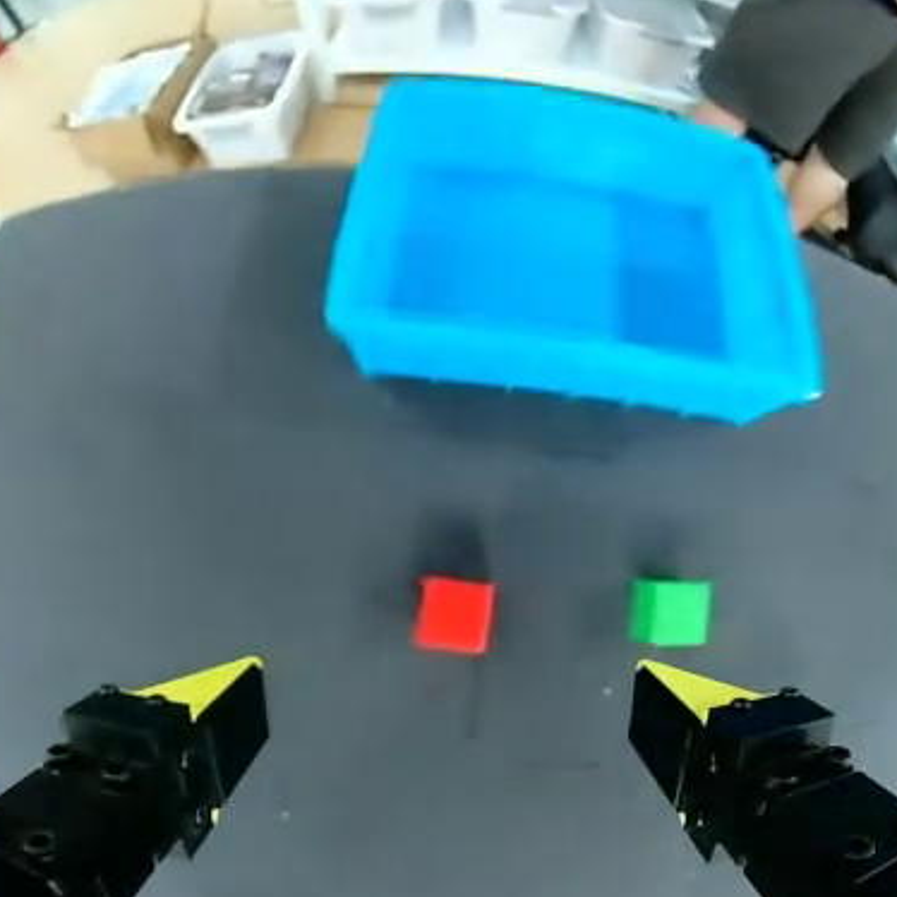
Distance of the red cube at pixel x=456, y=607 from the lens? Approximately 0.216 m.
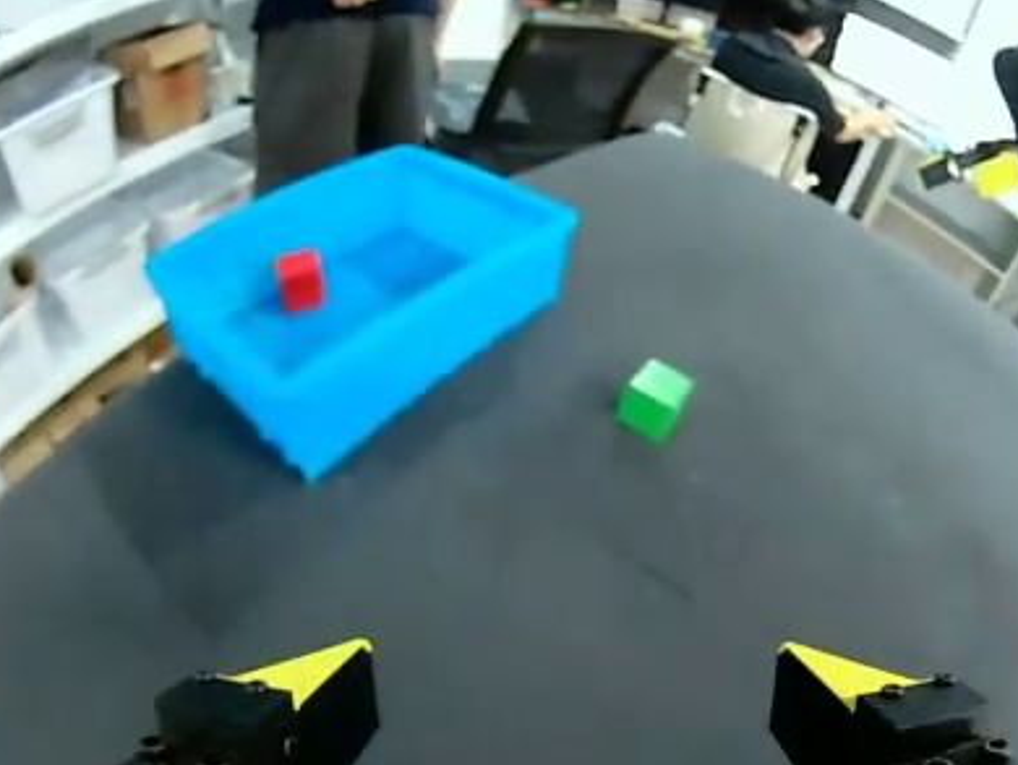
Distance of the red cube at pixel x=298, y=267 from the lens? Approximately 0.311 m.
